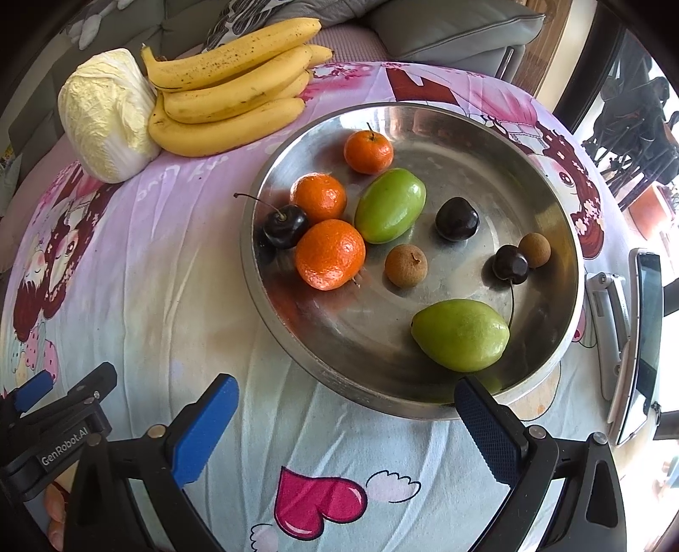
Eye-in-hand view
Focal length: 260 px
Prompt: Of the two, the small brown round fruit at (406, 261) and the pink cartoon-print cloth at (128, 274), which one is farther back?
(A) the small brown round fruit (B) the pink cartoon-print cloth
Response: B

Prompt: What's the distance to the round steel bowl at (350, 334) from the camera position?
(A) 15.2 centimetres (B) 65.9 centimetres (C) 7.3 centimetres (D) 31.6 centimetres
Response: A

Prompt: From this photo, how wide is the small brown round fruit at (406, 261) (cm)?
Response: 2.6 centimetres

